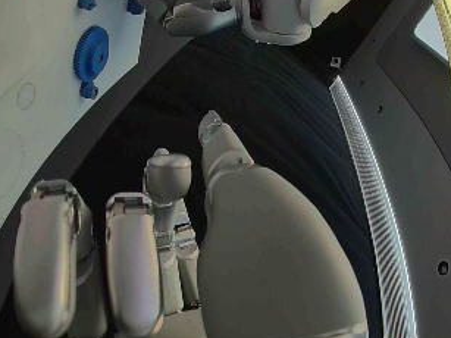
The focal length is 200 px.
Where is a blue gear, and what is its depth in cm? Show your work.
Position in the image: (91, 59)
Opposite edges: (91, 28), (91, 81)
Size in pixels = 81 - 28 = 53 px
Actual size: about 5.5 cm
Distance = focal length * actual size / size in pixels = 200 * 5.5 / 53 = 20.8 cm
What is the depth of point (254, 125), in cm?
104.7
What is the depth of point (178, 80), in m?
0.909
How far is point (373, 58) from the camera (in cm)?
183.0
